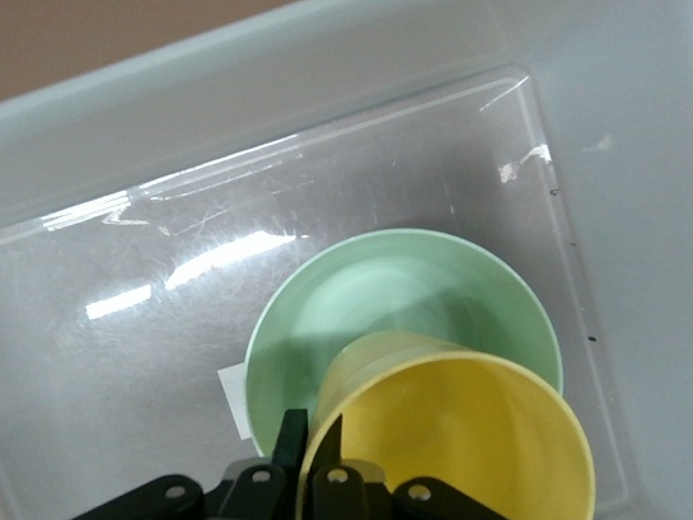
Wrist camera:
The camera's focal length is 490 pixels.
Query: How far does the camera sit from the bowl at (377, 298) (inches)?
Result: 8.6
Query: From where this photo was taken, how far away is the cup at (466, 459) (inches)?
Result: 7.6
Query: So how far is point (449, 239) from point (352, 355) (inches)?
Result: 2.3
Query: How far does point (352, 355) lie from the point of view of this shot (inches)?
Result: 7.4
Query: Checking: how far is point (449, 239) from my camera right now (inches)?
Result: 7.6
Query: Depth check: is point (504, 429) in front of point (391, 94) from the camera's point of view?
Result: yep
